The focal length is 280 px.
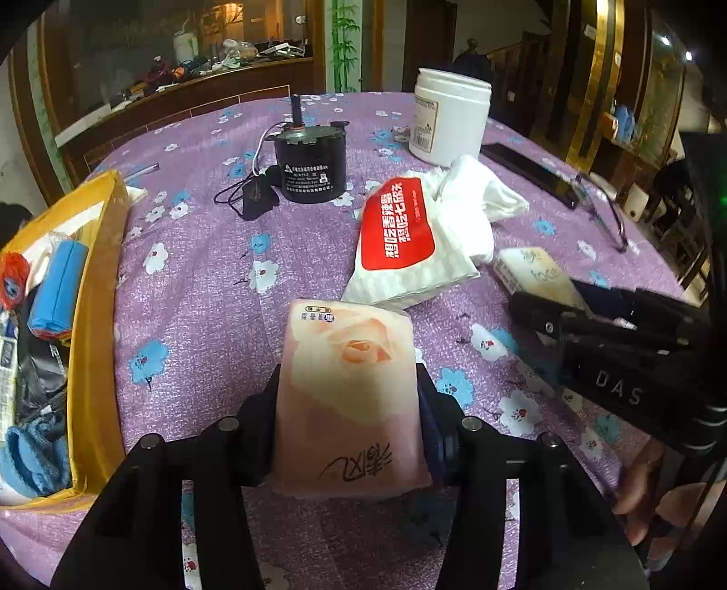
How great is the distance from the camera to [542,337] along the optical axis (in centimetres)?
13.5

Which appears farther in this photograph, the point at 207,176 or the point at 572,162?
the point at 572,162

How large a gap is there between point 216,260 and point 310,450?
0.482 ft

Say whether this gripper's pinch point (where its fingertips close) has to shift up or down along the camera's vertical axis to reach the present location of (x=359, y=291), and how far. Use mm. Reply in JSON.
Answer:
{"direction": "up", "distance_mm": 38}

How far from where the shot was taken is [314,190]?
0.21 m

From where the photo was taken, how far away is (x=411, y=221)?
145 mm

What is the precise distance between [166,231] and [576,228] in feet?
1.29

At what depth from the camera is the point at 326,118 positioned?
390 mm

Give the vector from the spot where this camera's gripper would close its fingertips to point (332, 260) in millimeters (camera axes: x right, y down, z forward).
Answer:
(-10, -58, 45)

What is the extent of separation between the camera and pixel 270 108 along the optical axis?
419mm

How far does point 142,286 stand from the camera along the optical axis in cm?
15.6

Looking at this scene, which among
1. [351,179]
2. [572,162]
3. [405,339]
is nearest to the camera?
[405,339]

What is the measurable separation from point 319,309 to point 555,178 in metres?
0.38

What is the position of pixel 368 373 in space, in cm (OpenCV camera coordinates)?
(0.7, 2.7, 9.5)

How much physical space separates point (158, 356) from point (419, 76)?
33.9 centimetres

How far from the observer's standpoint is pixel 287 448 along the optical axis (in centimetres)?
7.6

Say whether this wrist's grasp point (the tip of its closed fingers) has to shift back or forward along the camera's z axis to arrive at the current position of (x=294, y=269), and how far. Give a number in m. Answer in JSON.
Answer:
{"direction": "forward", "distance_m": 0.038}

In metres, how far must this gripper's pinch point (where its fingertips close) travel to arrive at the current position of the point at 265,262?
0.09

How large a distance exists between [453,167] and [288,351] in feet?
0.55

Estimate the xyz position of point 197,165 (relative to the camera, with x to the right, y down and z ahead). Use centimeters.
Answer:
(-18.9, -16.5, 28.5)

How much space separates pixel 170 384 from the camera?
119 millimetres

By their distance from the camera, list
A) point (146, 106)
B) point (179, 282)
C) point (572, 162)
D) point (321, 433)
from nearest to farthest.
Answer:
point (321, 433) < point (179, 282) < point (146, 106) < point (572, 162)

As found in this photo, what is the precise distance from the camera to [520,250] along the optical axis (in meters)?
0.16

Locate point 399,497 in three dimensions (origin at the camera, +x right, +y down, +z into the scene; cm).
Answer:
(2.0, 8.2, 9.2)

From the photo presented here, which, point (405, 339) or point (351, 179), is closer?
point (405, 339)

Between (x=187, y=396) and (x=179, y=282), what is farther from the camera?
(x=179, y=282)

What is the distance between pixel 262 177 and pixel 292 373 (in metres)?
0.18
